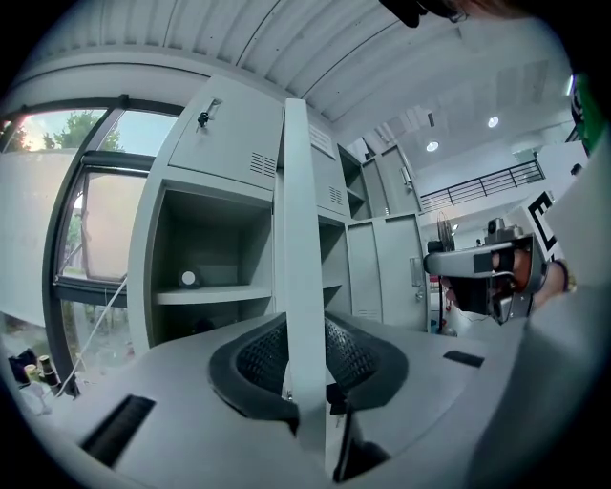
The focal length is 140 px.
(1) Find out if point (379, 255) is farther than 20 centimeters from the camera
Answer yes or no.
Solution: yes
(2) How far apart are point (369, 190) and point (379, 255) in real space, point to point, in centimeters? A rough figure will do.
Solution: roughly 48 centimeters
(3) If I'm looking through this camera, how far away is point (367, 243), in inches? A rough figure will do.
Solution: roughly 19 inches
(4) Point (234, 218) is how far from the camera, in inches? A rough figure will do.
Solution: roughly 17 inches
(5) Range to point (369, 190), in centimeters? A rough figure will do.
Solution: roughly 76 centimeters
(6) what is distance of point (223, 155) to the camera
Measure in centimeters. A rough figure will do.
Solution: roughly 28 centimeters
